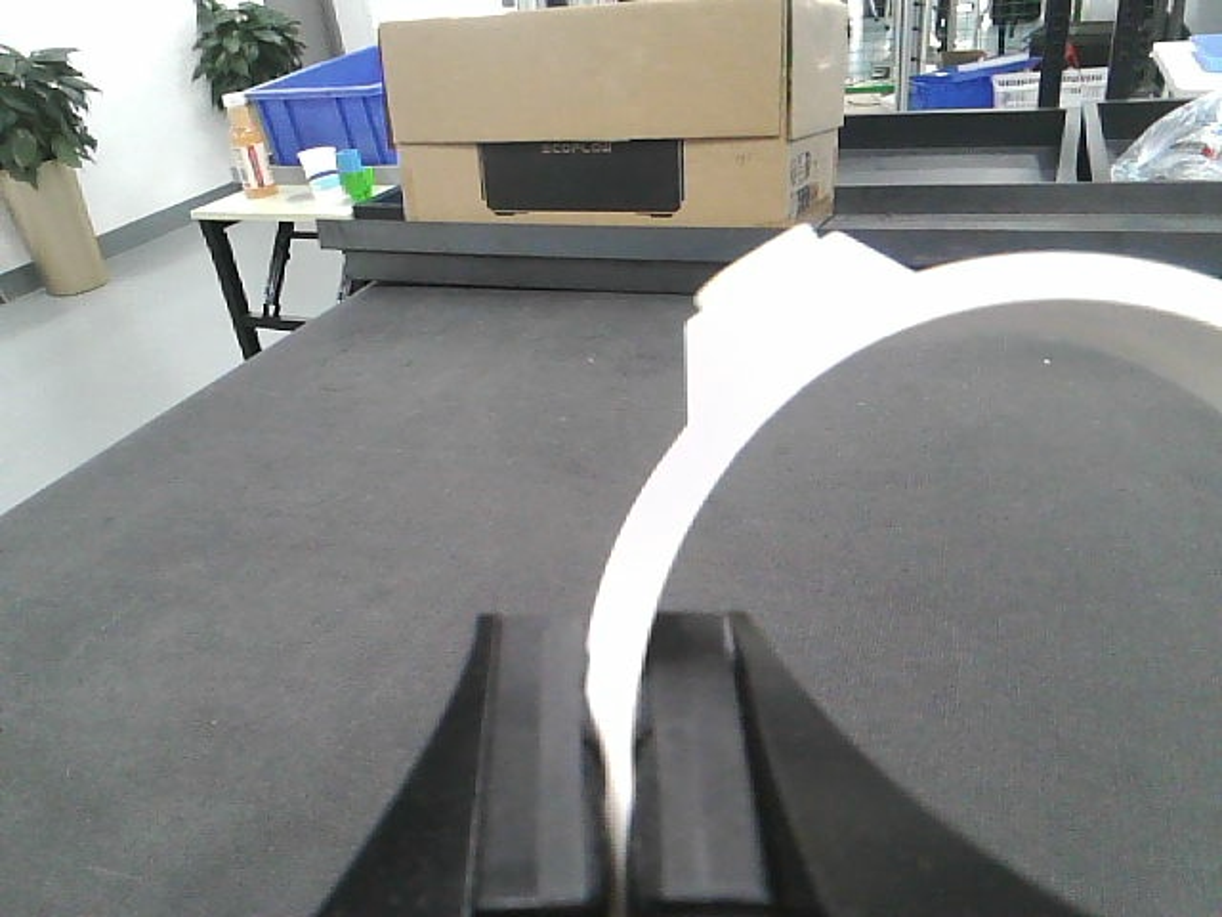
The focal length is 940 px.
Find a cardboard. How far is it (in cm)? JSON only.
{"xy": [732, 85], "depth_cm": 94.9}
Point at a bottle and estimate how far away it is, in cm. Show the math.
Position in the image: (249, 142)
Opposite edges: (237, 92), (259, 196)
Size in the image = sqrt((259 - 237)^2 + (196 - 92)^2) = 106 px
Real size: about 20.6 cm
Depth = focal length * real size / size in the image = 940 * 20.6 / 106 = 182.7 cm
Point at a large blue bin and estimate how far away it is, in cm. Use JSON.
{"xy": [329, 104], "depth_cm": 189.2}
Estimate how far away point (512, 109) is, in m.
1.052
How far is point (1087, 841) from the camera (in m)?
0.413
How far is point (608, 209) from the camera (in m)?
1.061
